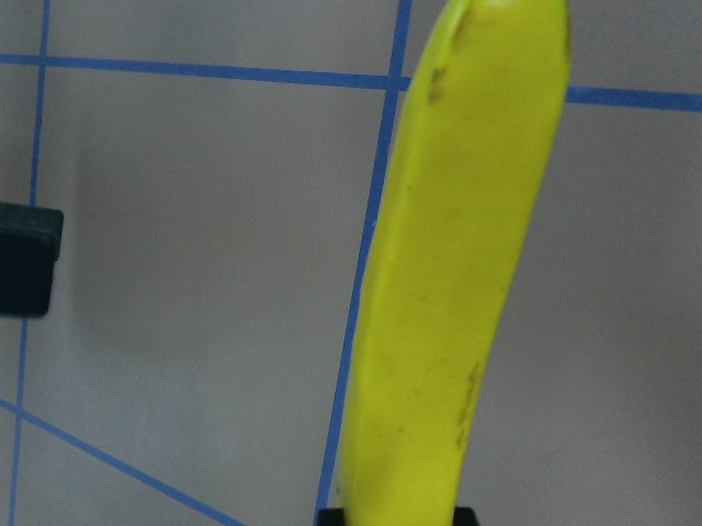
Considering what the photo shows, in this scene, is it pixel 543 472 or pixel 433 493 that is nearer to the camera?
pixel 433 493

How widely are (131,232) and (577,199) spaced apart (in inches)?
15.72

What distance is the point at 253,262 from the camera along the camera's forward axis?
0.435 meters

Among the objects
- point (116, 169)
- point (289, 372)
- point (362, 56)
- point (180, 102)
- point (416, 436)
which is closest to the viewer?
point (416, 436)

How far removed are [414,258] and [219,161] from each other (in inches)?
14.52

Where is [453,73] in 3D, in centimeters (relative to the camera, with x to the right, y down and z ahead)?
(1.9, -3.5, 9.5)

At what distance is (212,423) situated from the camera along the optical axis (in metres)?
0.467

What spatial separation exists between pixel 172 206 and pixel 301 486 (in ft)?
0.900

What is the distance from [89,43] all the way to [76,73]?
35 mm

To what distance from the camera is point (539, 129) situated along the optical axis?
9.7cm

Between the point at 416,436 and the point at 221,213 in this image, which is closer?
the point at 416,436

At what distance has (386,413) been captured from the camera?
11.9cm

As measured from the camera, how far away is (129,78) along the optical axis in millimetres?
482

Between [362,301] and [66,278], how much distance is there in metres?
0.520

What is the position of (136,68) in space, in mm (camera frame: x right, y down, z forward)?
(-203, -183, 478)

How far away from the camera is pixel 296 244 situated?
0.416 metres

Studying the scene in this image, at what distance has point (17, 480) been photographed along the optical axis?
605 millimetres

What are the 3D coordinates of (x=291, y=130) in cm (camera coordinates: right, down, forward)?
(-4.9, -10.6, 41.0)

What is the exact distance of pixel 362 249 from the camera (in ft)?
1.282

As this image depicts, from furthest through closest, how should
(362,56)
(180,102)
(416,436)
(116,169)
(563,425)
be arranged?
(116,169) > (180,102) > (362,56) > (563,425) > (416,436)

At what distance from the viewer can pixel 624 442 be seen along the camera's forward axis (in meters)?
0.322

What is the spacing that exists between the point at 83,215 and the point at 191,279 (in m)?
0.155

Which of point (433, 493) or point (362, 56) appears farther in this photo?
point (362, 56)
